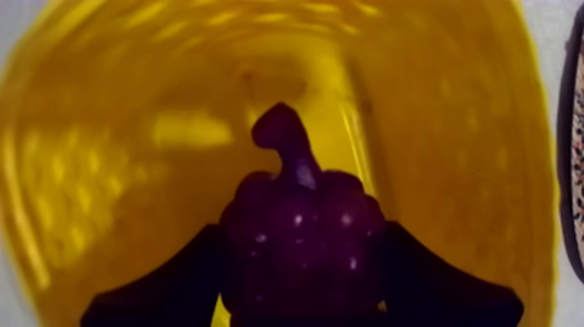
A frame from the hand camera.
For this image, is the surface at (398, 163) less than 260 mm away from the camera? yes
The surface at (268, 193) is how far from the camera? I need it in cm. The surface at (268, 193) sits about 11.3 cm away.
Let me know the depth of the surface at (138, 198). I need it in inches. About 7.0 in.
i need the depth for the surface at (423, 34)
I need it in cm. Maybe 12.3 cm.
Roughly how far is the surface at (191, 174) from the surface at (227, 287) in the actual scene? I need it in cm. Around 9.5 cm, point to point.
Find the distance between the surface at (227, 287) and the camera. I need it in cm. Close to 11.8 cm.
